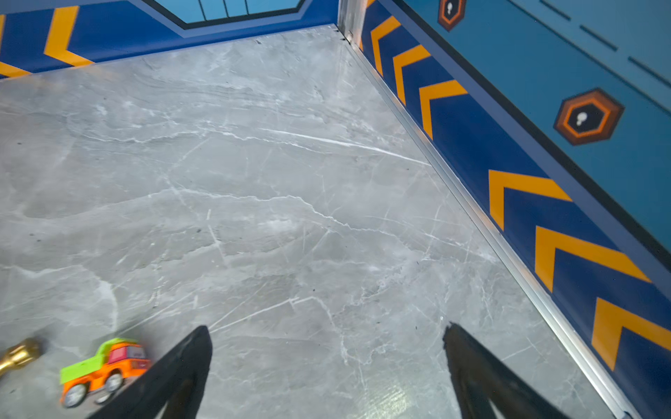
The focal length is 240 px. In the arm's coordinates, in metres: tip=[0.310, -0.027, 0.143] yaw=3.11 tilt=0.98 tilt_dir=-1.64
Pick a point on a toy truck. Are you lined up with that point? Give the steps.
Toy truck: pixel (103, 364)
Going straight down, the gripper lands at: (319, 341)
Offset right in the picture ≈ -0.156 m
Offset up in the picture ≈ -0.012 m
Picture right, in the arm's axes = (cos(yaw), sin(yaw)) = (cos(3.11), sin(3.11)) = (-1.000, 0.032)
Picture up, in the arm's axes = (-sin(yaw), cos(yaw)) = (-0.032, -1.000)
Move = offset right · picture right + offset up · picture up = -0.156 · (-1.000, 0.032) + (-0.012) · (-0.032, -1.000) = (0.156, 0.007) m
Goal = tip + move = (0.310, -0.027) + (0.156, 0.007) = (0.466, -0.020) m
Length of the move = √(0.156² + 0.007²) = 0.156 m
Lined up (within 0.02 m)? 0.156 ≥ 0.02, so no
